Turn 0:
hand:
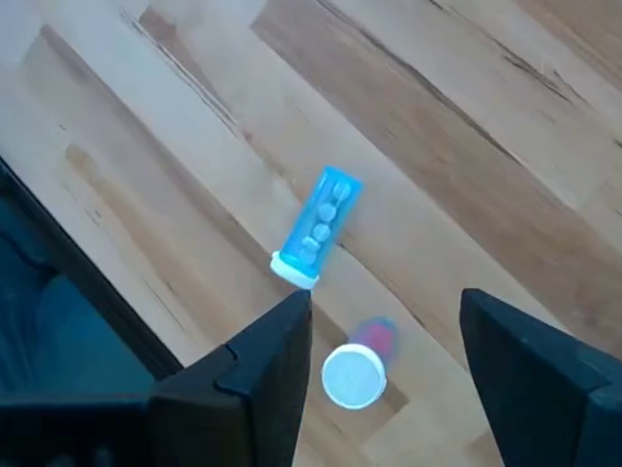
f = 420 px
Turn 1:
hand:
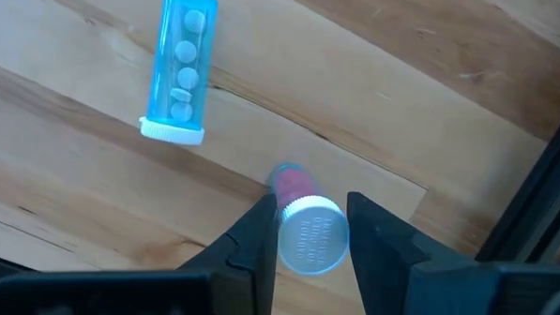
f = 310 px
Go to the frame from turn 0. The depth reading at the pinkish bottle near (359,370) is 175mm.
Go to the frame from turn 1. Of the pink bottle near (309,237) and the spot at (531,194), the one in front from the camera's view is the pink bottle near (309,237).
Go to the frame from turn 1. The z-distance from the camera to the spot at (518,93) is 161mm.
